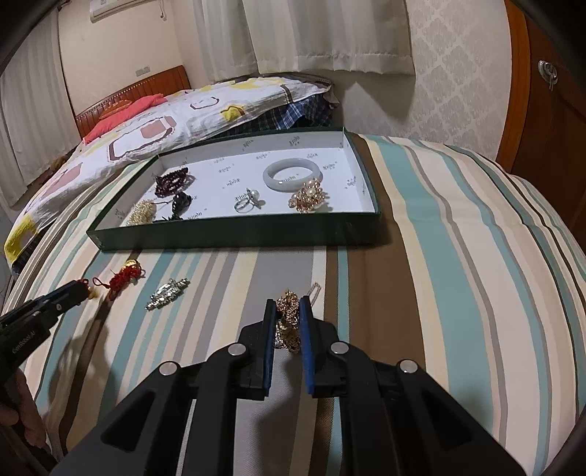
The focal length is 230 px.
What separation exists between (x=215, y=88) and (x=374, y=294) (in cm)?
148.4

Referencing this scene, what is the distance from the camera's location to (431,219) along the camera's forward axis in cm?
19.0

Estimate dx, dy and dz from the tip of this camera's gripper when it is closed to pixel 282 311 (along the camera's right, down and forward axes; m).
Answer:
(-0.003, -0.004, -0.009)

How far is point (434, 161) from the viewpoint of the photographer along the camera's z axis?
265 millimetres

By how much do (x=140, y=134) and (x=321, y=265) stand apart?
79.4cm

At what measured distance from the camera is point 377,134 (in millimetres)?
774

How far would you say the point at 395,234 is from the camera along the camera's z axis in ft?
0.594

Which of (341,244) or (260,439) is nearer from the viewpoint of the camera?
(260,439)

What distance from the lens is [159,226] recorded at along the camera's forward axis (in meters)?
0.181

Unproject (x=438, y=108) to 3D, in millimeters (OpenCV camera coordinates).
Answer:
(502, -472, 498)

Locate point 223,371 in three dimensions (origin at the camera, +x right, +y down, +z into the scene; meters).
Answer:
(-0.019, 0.037, 0.059)

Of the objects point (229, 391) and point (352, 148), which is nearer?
point (229, 391)

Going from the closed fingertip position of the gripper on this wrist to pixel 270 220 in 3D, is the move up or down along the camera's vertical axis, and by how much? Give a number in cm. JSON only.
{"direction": "up", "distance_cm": 5.9}

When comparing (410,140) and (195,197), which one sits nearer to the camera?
(195,197)

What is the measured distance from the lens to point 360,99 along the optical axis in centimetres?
72.1

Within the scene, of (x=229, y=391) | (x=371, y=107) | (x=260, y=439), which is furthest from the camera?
(x=371, y=107)

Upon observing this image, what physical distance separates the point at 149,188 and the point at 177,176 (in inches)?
2.58

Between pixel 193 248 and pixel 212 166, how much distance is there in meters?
0.177

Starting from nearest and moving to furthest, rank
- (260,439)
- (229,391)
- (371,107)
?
(229,391) < (260,439) < (371,107)

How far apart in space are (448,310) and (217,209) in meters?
0.241

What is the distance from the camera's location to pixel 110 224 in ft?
0.792

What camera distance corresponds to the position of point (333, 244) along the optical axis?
0.183 m

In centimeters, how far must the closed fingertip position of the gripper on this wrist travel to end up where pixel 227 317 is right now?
4.9

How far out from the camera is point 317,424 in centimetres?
9.7

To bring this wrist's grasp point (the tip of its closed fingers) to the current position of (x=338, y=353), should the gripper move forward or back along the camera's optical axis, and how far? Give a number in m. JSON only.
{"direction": "back", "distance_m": 0.060}

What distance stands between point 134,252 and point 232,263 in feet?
0.421

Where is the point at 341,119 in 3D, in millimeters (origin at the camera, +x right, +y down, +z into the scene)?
(248, -594, 871)
